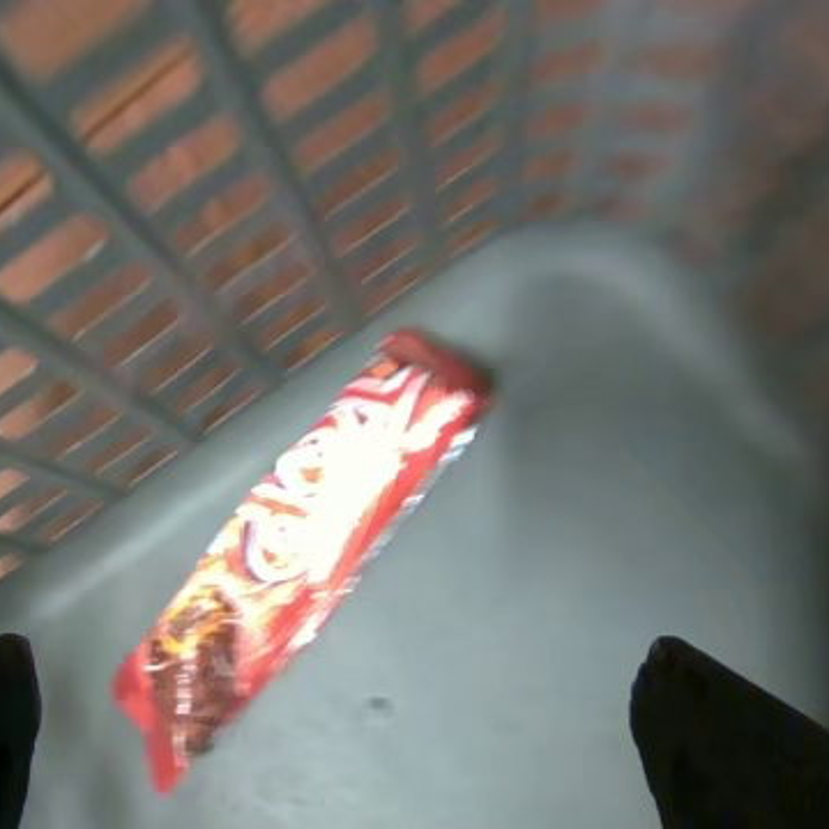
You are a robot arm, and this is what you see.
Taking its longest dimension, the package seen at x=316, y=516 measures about 0.173 meters.
